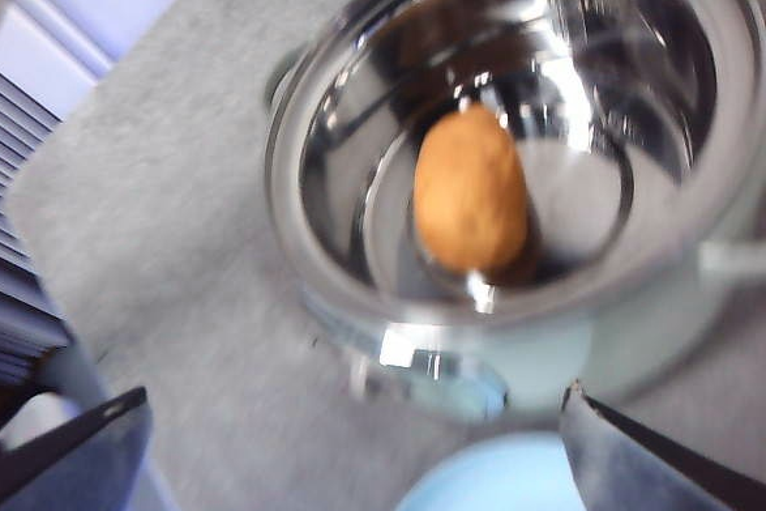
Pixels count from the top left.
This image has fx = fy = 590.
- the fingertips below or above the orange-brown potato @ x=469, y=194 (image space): below
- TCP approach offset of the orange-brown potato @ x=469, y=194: 18 cm
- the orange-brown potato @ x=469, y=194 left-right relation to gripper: right
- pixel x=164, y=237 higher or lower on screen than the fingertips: higher
